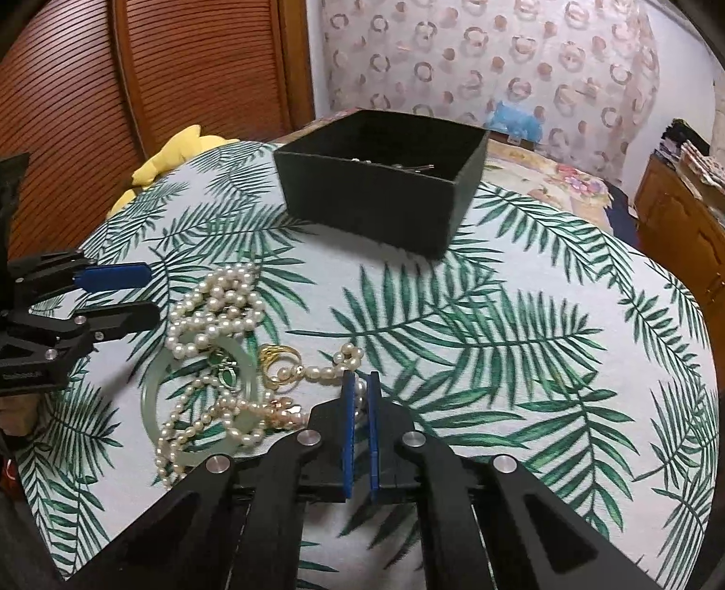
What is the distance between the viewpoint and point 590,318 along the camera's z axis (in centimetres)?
14.5

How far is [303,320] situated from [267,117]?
4.203 feet

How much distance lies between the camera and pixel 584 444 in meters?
0.10

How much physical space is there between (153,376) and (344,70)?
235.3 centimetres

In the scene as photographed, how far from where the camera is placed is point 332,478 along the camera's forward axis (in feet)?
0.21

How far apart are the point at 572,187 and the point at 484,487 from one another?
4.078 feet

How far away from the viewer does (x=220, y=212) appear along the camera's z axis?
23.9 cm

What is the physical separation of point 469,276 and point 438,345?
5.5 cm

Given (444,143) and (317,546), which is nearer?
(317,546)

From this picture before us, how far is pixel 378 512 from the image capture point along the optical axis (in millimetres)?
93

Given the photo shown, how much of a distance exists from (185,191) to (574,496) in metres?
0.43

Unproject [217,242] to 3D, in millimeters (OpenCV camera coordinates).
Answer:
(-115, -43, 209)

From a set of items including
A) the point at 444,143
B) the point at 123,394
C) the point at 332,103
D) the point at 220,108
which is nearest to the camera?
the point at 123,394

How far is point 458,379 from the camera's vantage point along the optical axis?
12.9 cm

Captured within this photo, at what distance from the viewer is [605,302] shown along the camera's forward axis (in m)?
0.15

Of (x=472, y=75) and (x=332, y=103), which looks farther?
(x=332, y=103)

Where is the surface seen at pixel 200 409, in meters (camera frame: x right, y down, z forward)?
(-0.082, 0.057, 0.123)

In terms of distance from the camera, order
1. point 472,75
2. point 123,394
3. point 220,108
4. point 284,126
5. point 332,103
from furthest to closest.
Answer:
point 332,103
point 472,75
point 284,126
point 220,108
point 123,394

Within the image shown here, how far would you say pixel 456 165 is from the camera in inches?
9.39

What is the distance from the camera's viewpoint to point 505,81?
131.1cm

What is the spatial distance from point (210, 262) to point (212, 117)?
100.8 centimetres

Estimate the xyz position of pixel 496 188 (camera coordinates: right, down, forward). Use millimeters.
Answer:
(127, -102, 243)

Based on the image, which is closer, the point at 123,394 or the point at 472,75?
the point at 123,394
